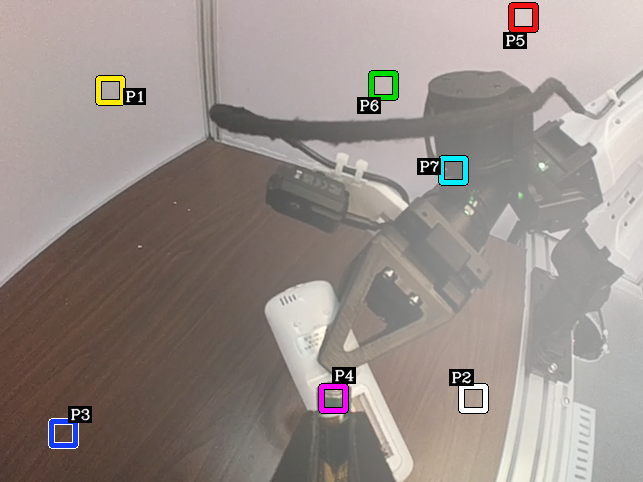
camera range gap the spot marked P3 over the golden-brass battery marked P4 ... 6.2 inches
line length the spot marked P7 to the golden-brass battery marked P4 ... 7.4 inches
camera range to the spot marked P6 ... 21.2 inches
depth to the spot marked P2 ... 12.9 inches
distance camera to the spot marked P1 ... 18.5 inches
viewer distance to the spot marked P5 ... 14.2 inches
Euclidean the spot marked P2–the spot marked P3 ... 17.7 inches
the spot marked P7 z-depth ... 8.8 inches
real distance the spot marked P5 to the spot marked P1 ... 27.2 inches
